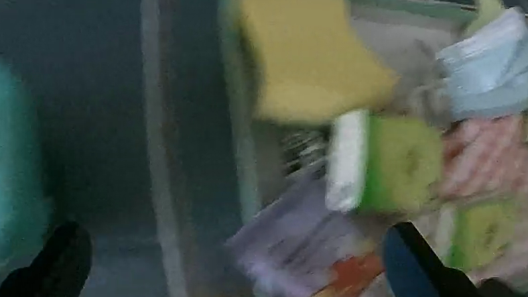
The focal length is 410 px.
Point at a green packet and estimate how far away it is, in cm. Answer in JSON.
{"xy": [386, 162], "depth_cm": 18.3}
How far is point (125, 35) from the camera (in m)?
0.24
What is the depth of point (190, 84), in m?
0.24
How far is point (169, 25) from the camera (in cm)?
25.6
